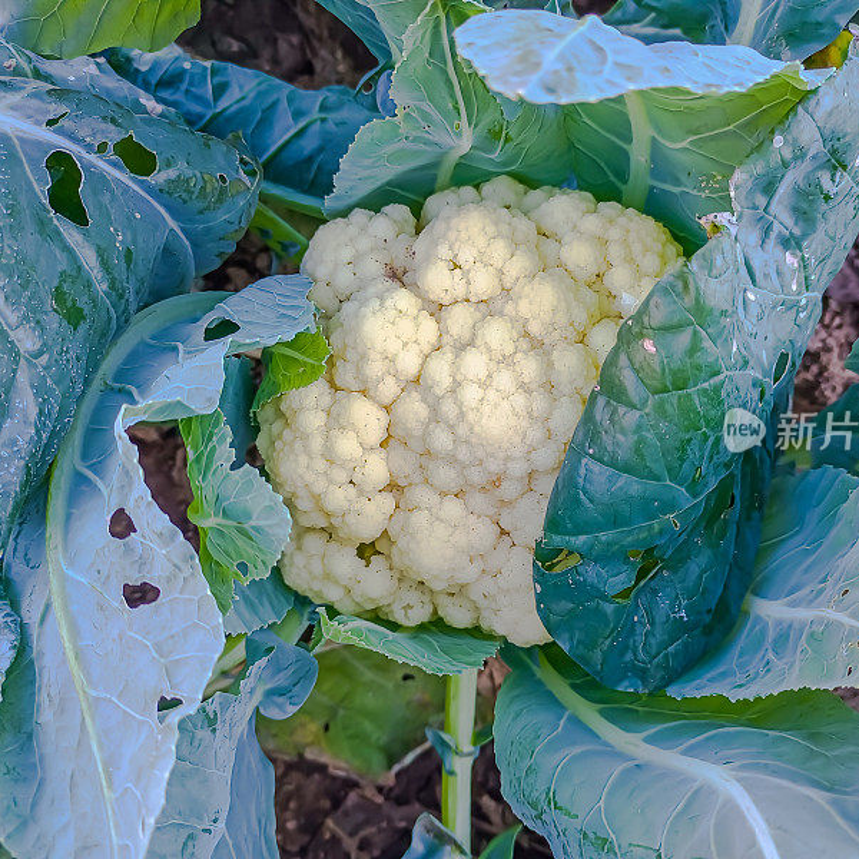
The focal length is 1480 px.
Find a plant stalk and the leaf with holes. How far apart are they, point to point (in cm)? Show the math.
Plant stalk: at (463, 758), depth ≈ 63.2 cm
Leaf with holes: at (828, 597), depth ≈ 47.8 cm
Gap across the image ≈ 14.7 cm
Depth gap = 63.2 - 47.8 = 15.4 cm
Total distance = √(gap across the image² + depth gap²) = √(14.7² + 15.4²) = 21.3 cm
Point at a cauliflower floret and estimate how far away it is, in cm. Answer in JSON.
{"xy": [451, 397], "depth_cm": 51.5}
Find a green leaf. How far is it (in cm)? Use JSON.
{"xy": [686, 400], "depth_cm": 45.3}
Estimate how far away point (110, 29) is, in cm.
54.1
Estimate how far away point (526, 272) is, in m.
0.524
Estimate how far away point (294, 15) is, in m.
0.660
